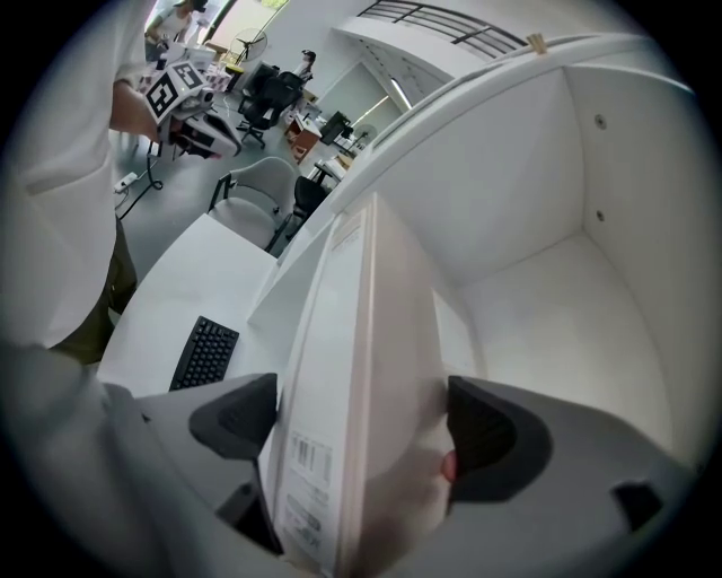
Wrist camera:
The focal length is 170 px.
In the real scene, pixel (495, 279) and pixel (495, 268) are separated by 1.9 centimetres, point to point.
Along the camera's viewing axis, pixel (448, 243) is 20.9 centimetres out.
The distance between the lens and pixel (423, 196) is 16.7 centimetres.
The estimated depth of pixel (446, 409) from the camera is 7.3 centimetres.
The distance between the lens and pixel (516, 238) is 18.5 centimetres.
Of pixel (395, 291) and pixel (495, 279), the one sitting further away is pixel (495, 279).
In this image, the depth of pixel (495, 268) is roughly 23.2 centimetres.
